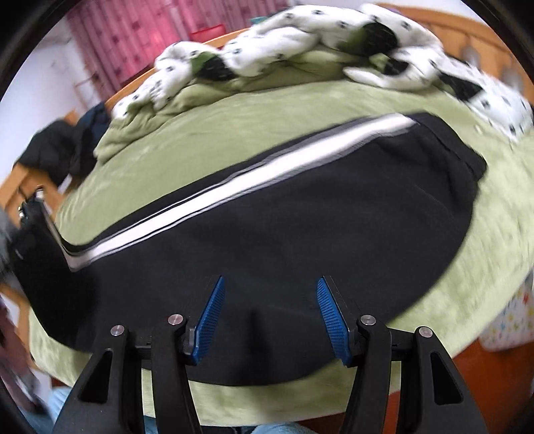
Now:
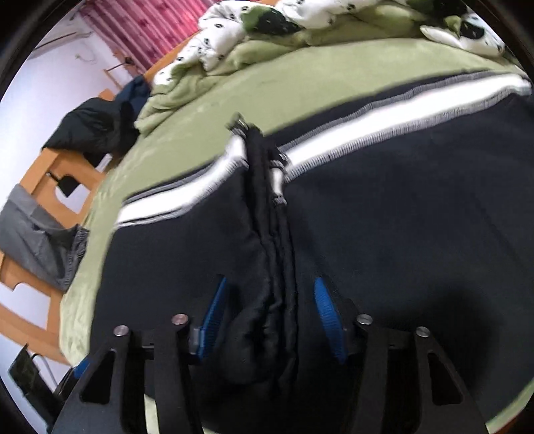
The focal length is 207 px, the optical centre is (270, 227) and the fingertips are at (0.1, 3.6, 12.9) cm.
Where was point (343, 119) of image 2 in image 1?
[216, 185]
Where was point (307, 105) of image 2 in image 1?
[211, 164]
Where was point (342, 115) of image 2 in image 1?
[217, 181]
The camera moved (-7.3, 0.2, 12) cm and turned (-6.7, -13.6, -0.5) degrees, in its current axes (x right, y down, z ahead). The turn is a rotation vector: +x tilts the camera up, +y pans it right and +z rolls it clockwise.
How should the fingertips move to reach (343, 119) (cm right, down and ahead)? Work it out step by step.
In image 1: (216, 185)
Lens distortion: too large to triangulate
Estimated depth ≈ 15.9 cm
Right of the camera ≈ 6.5 cm
Down from the camera ≈ -9.7 cm
Offset = (right, down, depth) - fingertips = (6.5, -9.7, 15.9) - (0.1, 3.6, 12.9) = (6.4, -13.3, 3.0) cm
Would the fingertips close on that exact spot? no
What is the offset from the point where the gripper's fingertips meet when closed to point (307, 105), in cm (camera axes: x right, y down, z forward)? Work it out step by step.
In image 1: (211, 164)
Lens distortion: too large to triangulate
Estimated depth ≈ 23.6 cm
Right of the camera ≈ 4.8 cm
Down from the camera ≈ -16.2 cm
Offset = (right, down, depth) - fingertips = (4.8, -16.2, 23.6) - (0.1, 3.6, 12.9) = (4.7, -19.8, 10.7) cm
Would the fingertips close on that exact spot? no
